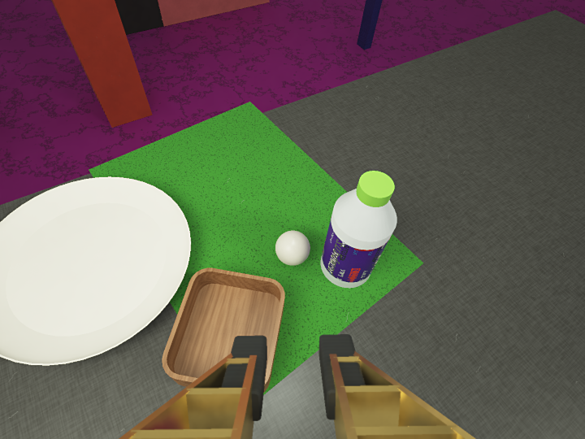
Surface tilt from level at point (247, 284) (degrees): 90 deg
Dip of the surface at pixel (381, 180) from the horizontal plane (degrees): 0 deg
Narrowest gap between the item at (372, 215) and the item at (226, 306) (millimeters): 58 mm
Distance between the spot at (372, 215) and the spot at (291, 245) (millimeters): 109 mm
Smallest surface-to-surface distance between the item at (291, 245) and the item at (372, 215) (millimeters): 15 mm
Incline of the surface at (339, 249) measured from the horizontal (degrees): 90 deg
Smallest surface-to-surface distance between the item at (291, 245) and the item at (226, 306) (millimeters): 30 mm
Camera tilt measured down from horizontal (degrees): 55 deg
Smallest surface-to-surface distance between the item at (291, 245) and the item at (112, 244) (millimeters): 95 mm
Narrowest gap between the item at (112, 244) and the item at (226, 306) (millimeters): 13 mm
